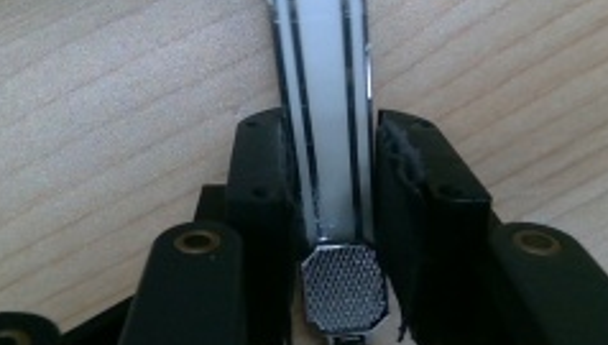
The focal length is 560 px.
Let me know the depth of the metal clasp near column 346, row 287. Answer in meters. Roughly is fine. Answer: 0.09
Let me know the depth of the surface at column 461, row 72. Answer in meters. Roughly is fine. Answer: 0.11
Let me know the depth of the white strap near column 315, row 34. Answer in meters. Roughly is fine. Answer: 0.08
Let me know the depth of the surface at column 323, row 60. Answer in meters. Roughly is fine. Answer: 0.08
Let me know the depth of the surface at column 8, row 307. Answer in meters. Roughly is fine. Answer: 0.11
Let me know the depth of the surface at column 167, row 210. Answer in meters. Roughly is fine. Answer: 0.11
